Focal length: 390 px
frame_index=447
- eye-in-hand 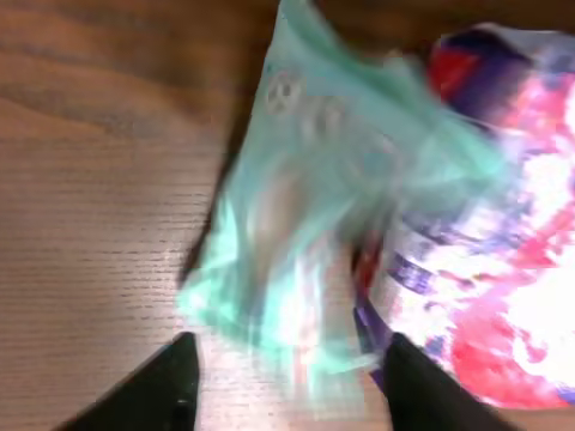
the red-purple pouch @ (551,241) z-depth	0.11 meters
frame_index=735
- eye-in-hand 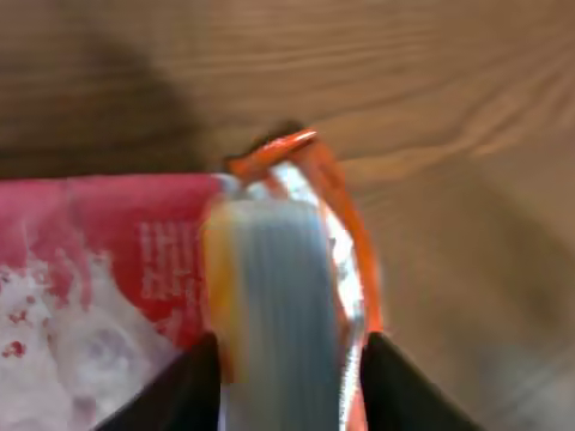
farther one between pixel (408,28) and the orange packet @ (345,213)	pixel (408,28)
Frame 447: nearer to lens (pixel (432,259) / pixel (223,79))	pixel (432,259)
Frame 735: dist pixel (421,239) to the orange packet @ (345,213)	0.06 meters
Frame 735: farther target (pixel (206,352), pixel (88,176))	pixel (88,176)
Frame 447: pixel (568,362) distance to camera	0.13 meters
